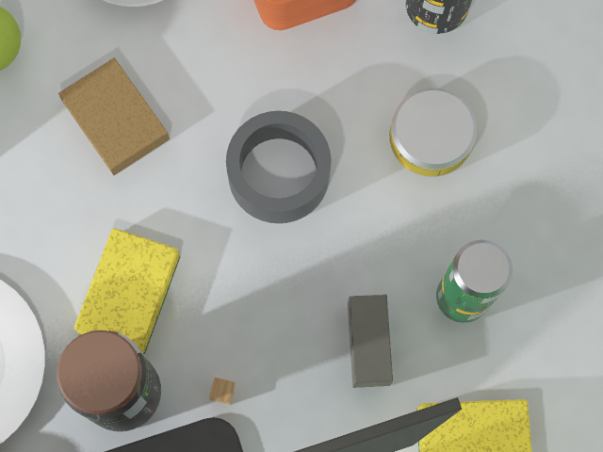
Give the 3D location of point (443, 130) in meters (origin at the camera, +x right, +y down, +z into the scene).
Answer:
(0.140, -0.095, 1.215)

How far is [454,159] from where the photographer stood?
1207mm

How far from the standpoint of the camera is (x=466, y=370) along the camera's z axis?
46.90 inches

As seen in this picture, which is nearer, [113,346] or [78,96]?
[113,346]

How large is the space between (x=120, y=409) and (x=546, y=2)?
0.618 meters

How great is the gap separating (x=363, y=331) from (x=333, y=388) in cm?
6.8

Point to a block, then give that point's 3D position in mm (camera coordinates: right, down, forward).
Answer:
(369, 341), at (64, 109, 1159)

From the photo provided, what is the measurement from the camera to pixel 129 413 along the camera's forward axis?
1069 mm

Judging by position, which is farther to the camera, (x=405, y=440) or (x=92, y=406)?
(x=92, y=406)

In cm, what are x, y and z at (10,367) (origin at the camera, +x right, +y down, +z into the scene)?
(-28.0, 13.6, 118.1)

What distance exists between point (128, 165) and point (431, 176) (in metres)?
0.304

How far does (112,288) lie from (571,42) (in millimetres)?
535

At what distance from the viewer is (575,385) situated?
1.189 meters

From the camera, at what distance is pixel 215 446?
1.161m

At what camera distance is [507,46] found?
1.275 meters

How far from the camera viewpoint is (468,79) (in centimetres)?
126.5

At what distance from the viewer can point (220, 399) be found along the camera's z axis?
116.2 cm

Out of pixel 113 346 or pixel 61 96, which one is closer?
pixel 113 346
